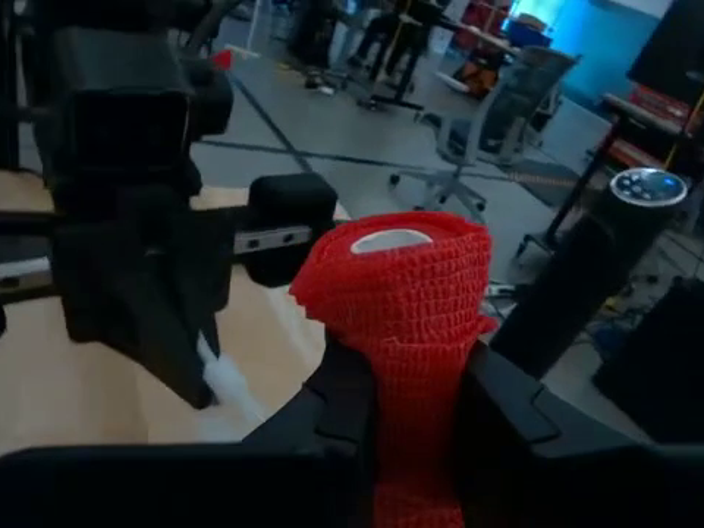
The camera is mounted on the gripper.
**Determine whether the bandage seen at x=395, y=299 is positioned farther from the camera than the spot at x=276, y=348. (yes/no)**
No

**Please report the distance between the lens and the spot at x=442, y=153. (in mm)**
Roughly 2826 millimetres

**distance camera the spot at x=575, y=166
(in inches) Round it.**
Roughly 189 inches

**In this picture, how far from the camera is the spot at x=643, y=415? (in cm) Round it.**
Roughly 199 centimetres

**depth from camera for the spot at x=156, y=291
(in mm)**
Roughly 181 millimetres

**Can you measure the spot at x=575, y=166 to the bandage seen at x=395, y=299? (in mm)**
Roughly 5338 millimetres

